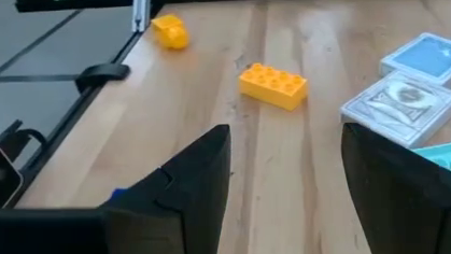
In the camera image, which side of the hand is the cards on: right or left?
right
From the camera's view, to reach the cards, which way must the yellow brick located at (272, 84) travel horizontally?
right
With a forward move of 8 cm, do the fingertips end up short of where they'd be level with the cards?
yes
Can you tell me whether moving the gripper 44 cm forward would bring its fingertips beyond the yellow brick located at (272, 84)?
yes
